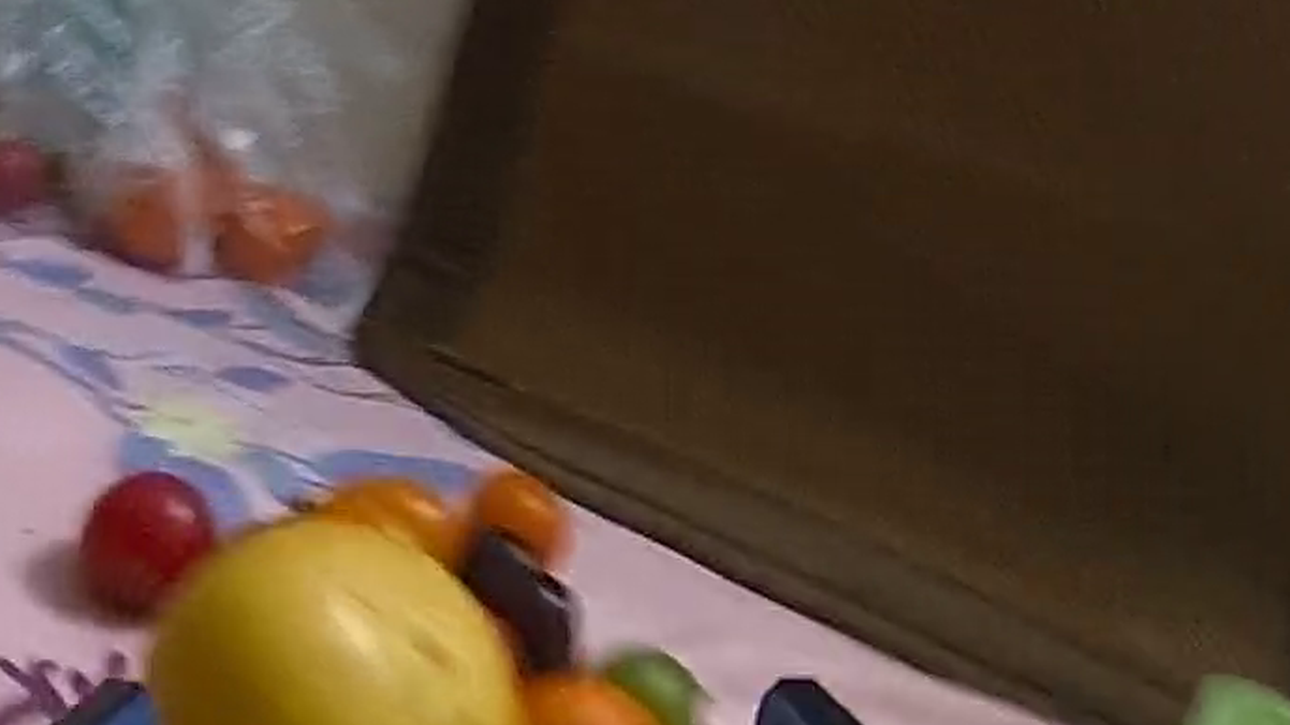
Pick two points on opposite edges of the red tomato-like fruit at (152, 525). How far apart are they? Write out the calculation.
Physical span ~ 2.9 cm
Opposite edges: (90, 592), (190, 486)
Span in pixels = sqrt((190 - 90)**2 + (592 - 486)**2) = 146 px
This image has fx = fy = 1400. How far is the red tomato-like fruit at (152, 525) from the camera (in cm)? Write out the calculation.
Distance = focal length * physical span / span in pixels = 1400 * 2.9 / 146 = 27.8 cm
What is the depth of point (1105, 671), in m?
0.382
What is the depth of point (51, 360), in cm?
35.4
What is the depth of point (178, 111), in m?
0.462
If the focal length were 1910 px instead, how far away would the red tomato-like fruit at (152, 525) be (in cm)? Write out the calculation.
Distance = focal length * physical span / span in pixels = 1910 * 2.9 / 146 = 37.9 cm
